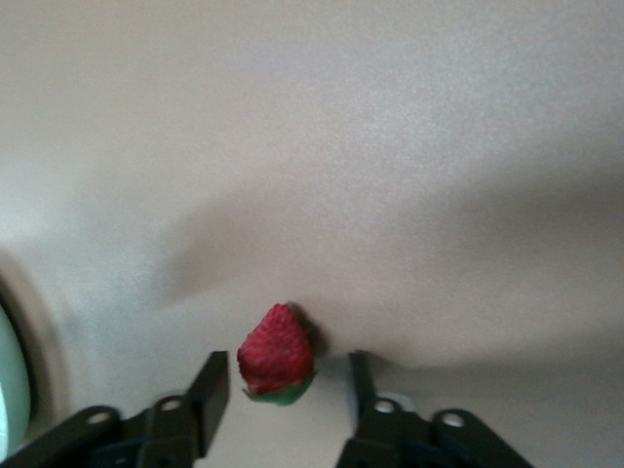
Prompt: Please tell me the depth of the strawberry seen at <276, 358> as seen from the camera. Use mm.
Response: 151mm.

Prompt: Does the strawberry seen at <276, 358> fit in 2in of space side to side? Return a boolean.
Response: True

